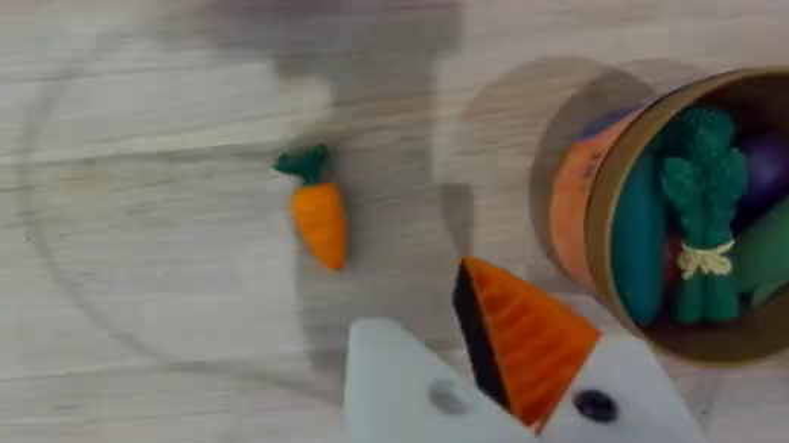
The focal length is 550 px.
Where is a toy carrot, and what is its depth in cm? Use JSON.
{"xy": [316, 204], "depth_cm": 32.2}
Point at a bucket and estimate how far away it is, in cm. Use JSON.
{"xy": [765, 96], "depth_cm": 27.1}
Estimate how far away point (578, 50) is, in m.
0.339
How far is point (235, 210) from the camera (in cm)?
35.0
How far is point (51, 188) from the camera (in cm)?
34.5
